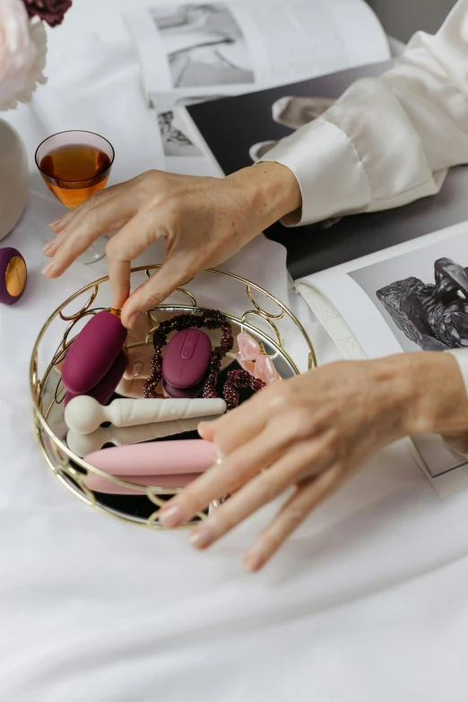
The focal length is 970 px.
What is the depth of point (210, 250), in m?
0.78
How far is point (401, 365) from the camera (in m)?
0.69
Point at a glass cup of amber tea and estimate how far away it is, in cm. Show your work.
Position in the image: (76, 171)
Opposite edges: (67, 132), (95, 260)
Size in the image = sqrt((95 - 67)^2 + (260 - 132)^2) = 131 px
Actual size: about 11.2 cm
Distance = focal length * actual size / size in the image = 970 * 11.2 / 131 = 82.9 cm
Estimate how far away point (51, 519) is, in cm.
68.4
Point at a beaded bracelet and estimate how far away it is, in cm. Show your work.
Position in the image: (214, 359)
Opposite edges: (155, 330), (260, 389)
Size in the image = sqrt((260 - 155)^2 + (389 - 330)^2) = 120 px
Actual size: about 9.4 cm
Distance = focal length * actual size / size in the image = 970 * 9.4 / 120 = 76.0 cm
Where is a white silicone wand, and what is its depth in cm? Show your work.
Position in the image: (136, 411)
Opposite edges: (65, 416), (224, 405)
Size in the image = sqrt((224 - 65)^2 + (416 - 405)^2) = 159 px
Actual size: about 11.6 cm
Distance = focal length * actual size / size in the image = 970 * 11.6 / 159 = 70.8 cm
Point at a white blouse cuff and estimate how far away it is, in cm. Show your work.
Position in the image: (323, 172)
Opposite edges: (302, 127), (342, 213)
Size in the image = sqrt((342 - 302)^2 + (213 - 127)^2) = 95 px
Actual size: about 8.4 cm
Distance = focal length * actual size / size in the image = 970 * 8.4 / 95 = 85.8 cm
